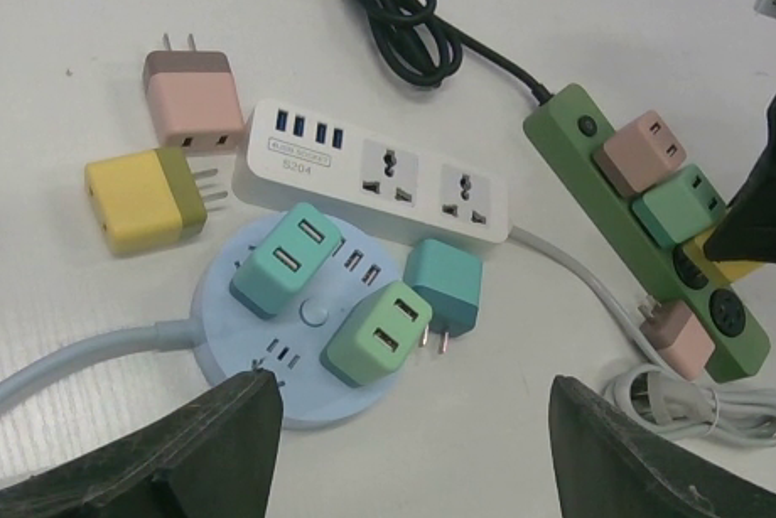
A curtain drawn across the picture starting from the right side would cover which first, the green power strip or the yellow plug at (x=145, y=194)? Answer: the green power strip
Which would a lidar pulse from the camera bounce back from later: the green power strip or the yellow plug? Answer: the green power strip
Which of the two gets the smaller horizontal pixel coordinate, the pink charger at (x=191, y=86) or the socket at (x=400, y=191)? Answer: the pink charger
Suppose the yellow plug were placed in the green power strip's spot. Would it appear larger in the camera image than it does now? Answer: no
Suppose a fan blew on the green power strip from the side that faces the centre of the picture. Which way would it get pushed, right or left? Answer: right
If a cover slid in from the right edge of the image, would the socket be hidden after or before the yellow plug? Answer: before
